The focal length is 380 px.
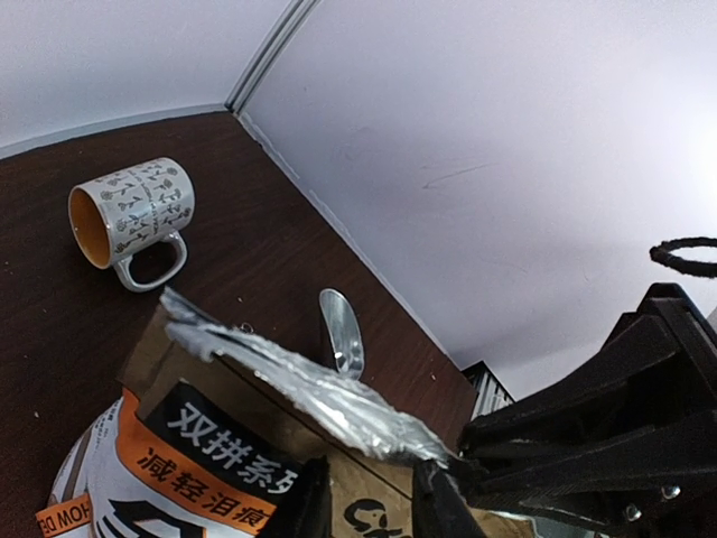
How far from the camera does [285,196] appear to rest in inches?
23.52

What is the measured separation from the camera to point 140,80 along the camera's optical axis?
1.403 feet

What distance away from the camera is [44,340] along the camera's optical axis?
9.98 inches

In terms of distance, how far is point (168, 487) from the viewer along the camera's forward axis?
102 mm

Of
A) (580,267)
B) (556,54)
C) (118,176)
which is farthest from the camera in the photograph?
(580,267)

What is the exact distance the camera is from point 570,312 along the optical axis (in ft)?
1.938

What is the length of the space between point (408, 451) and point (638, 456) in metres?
0.066

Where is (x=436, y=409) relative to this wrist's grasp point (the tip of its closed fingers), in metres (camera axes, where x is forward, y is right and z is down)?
(0.464, 0.105, 0.147)

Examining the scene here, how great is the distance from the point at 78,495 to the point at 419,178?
59.6 cm

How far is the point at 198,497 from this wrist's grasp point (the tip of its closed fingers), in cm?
6.2

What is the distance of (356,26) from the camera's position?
20.80 inches

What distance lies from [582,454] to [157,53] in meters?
0.608

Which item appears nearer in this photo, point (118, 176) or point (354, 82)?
point (118, 176)

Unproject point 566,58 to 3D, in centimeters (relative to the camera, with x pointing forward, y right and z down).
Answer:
(43.2, 28.8, -32.1)

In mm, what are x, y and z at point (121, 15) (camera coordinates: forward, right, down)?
(309, -296, -319)

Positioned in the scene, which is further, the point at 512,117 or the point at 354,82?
the point at 354,82

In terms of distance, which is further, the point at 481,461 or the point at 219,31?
the point at 219,31

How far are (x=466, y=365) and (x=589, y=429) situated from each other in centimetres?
62.2

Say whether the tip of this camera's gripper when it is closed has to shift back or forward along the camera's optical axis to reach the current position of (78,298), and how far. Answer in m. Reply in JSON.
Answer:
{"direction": "forward", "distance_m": 0.204}

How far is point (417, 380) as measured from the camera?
56.5cm

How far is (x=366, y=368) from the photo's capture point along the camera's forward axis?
512 mm

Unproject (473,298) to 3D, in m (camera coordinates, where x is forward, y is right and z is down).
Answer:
(0.655, 0.188, 0.033)

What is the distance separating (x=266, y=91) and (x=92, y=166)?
37.1 centimetres

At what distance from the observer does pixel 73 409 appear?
0.245m

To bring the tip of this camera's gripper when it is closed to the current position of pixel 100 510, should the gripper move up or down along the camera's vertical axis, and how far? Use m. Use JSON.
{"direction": "down", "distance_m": 0.033}

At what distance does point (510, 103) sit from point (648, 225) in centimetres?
29.1

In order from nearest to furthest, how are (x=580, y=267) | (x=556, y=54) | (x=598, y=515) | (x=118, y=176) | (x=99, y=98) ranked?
(x=598, y=515) → (x=118, y=176) → (x=99, y=98) → (x=556, y=54) → (x=580, y=267)
